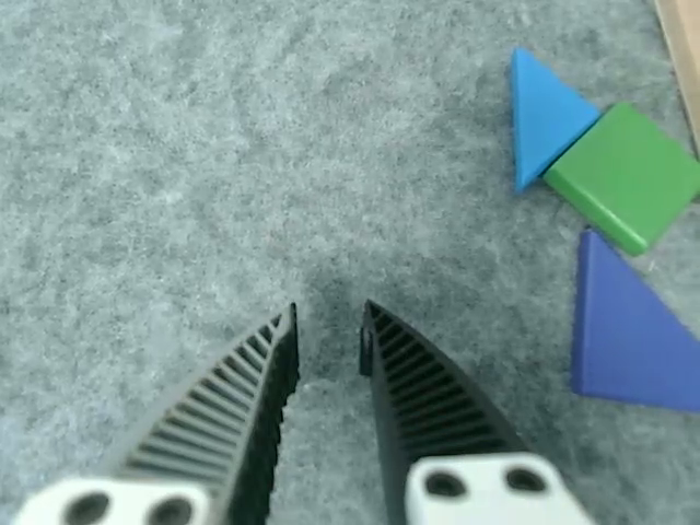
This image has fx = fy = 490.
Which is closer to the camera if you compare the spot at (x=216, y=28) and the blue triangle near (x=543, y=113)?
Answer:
Weighing the spot at (x=216, y=28) against the blue triangle near (x=543, y=113) for camera distance, the nearer is the blue triangle near (x=543, y=113).
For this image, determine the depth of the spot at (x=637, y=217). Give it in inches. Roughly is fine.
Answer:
The spot at (x=637, y=217) lies at roughly 6 inches from the camera.
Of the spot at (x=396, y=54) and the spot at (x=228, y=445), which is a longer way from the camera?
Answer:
Of the spot at (x=396, y=54) and the spot at (x=228, y=445), the more remote from the camera is the spot at (x=396, y=54).
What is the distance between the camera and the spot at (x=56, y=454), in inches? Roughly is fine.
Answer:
In camera coordinates, the spot at (x=56, y=454) has a depth of 6 inches.
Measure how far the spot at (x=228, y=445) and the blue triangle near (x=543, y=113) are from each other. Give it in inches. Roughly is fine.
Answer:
Straight-line distance, the spot at (x=228, y=445) to the blue triangle near (x=543, y=113): 5 inches.
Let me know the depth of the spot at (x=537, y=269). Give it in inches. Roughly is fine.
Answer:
Along the camera's viewing axis, the spot at (x=537, y=269) is 6 inches out.
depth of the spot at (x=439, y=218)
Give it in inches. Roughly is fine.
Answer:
From where the picture was taken, the spot at (x=439, y=218) is about 6 inches away.
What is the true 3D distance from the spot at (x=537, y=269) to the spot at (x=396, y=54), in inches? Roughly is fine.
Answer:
Going straight from the spot at (x=537, y=269) to the spot at (x=396, y=54) covers 3 inches.
